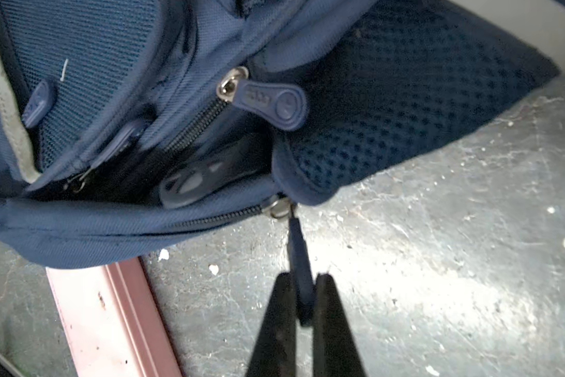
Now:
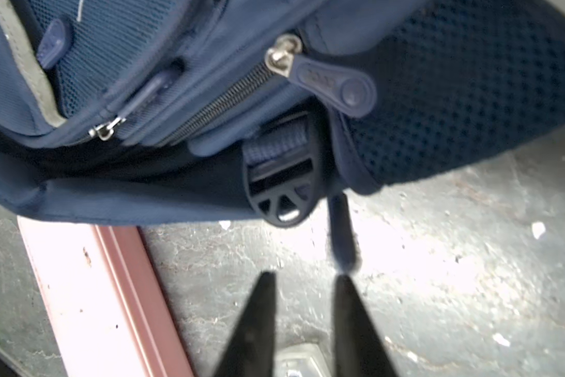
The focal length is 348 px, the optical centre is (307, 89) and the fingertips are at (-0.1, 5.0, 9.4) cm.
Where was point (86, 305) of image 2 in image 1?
[101, 343]
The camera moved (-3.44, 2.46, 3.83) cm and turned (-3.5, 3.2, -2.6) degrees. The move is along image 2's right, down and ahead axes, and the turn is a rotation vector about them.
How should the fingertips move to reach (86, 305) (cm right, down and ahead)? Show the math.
Same point in image 1: (101, 343)
Lens distortion: small
Corrected for the turn = (101, 343) rotated by (3.5, -3.2, 2.6) degrees = (72, 310)
Shift in x = 72 - 86 = -14 px
Pixels from centre = 72 - 307 = -235 px
Depth = (focal length * move right - pixels from centre * move ahead) / shift = (348 * (-3.44) - (-235) * 3.83) / (-14) = (-1197.12 - (-900.05)) / (-14) = -297.07 / (-14) = 21.2 cm
Right of the camera ~ -13.5 cm
Down from the camera ~ 12.3 cm
From the fingertips = (right, down, depth) - fingertips = (-13.5, 12.3, 21.2) - (-0.1, 5.0, 9.4) = (-13.4, 7.3, 11.8) cm
Between the fingers? no
